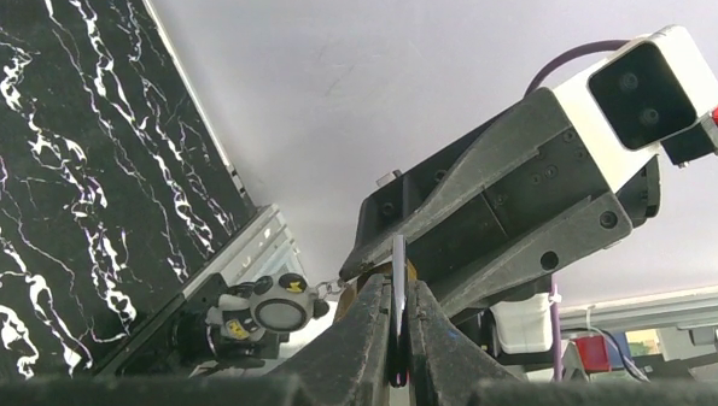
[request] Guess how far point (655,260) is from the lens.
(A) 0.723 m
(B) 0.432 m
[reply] (A) 0.723 m
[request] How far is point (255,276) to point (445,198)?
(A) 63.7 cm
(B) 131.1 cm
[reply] (A) 63.7 cm
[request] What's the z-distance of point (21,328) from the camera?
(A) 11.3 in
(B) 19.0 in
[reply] (B) 19.0 in
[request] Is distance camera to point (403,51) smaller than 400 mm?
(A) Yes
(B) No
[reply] (B) No
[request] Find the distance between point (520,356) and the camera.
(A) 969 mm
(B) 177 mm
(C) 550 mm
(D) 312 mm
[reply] (C) 550 mm
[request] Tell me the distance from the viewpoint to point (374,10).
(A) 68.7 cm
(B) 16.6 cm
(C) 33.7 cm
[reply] (A) 68.7 cm
